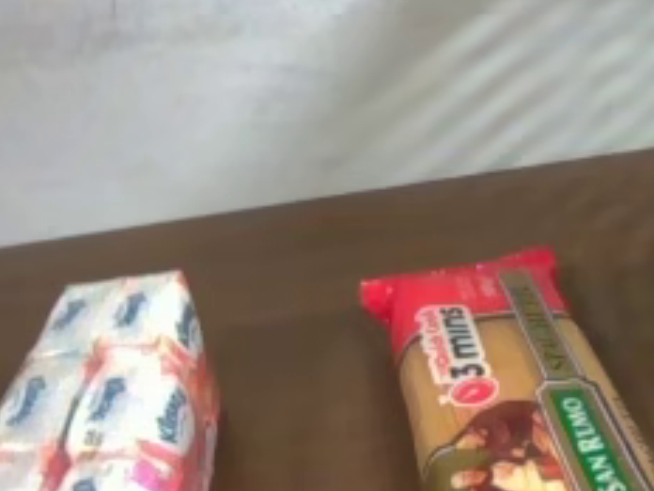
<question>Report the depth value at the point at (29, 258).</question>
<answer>approx. 64.1cm</answer>
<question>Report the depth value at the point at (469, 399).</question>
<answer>approx. 35.2cm</answer>
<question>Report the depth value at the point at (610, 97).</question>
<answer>approx. 60.1cm</answer>
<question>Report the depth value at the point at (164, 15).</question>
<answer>approx. 59.7cm</answer>
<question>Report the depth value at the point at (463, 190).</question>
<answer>approx. 61.0cm</answer>
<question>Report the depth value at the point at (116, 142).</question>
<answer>approx. 63.2cm</answer>
